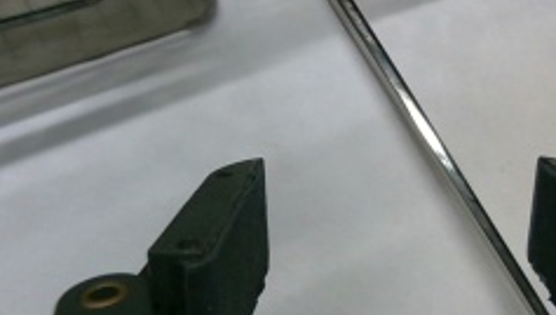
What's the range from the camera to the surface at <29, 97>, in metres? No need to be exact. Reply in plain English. The surface at <29, 97> appears at a camera distance of 0.18 m.
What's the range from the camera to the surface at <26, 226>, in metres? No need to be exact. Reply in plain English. The surface at <26, 226> appears at a camera distance of 0.17 m.
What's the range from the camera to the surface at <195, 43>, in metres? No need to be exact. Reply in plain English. The surface at <195, 43> appears at a camera distance of 0.19 m.
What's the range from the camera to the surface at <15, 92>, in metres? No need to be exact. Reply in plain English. The surface at <15, 92> appears at a camera distance of 0.18 m.
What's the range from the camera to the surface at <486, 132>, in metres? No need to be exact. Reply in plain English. The surface at <486, 132> appears at a camera distance of 0.19 m.
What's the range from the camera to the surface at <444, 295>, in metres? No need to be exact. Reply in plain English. The surface at <444, 295> appears at a camera distance of 0.17 m.
